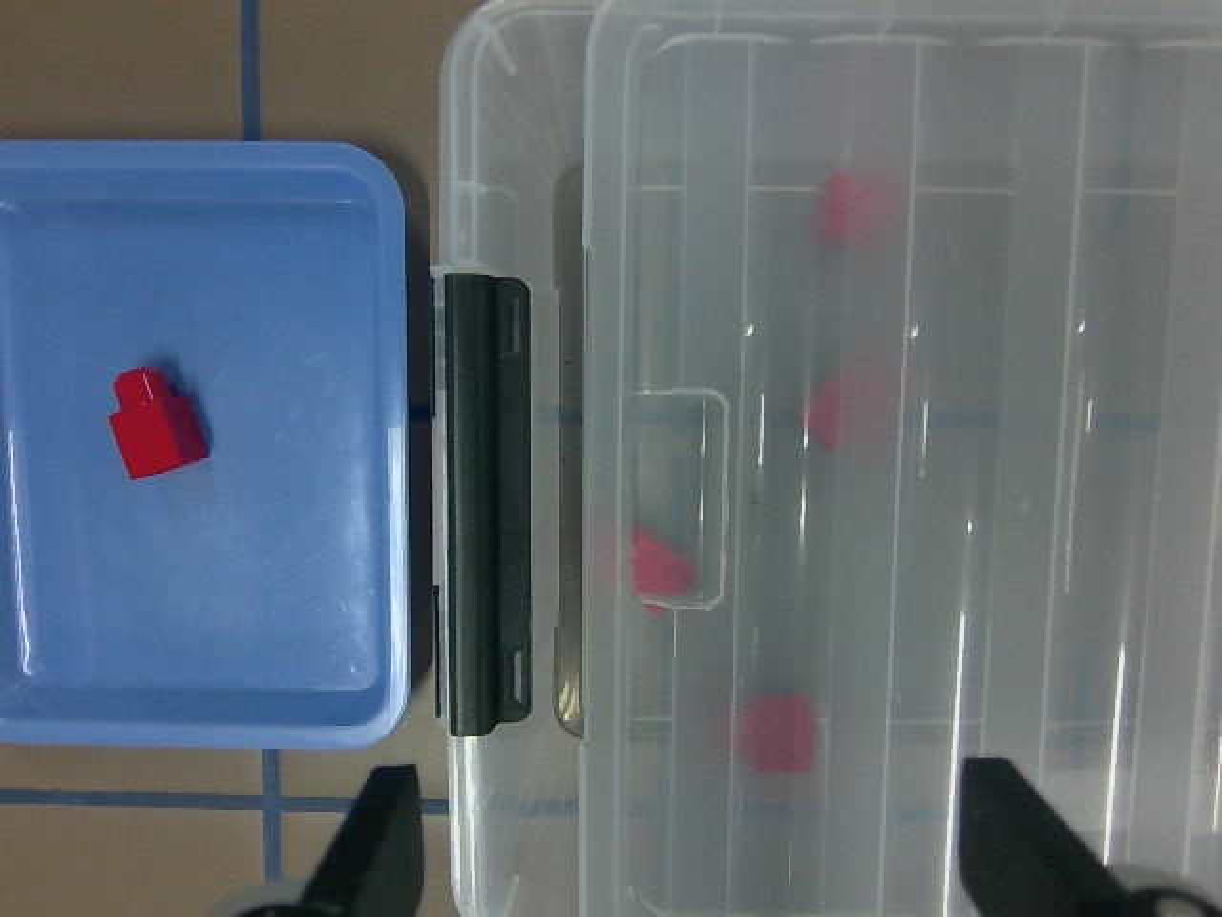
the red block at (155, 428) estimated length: 5.8 cm
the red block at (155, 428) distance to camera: 48.1 cm
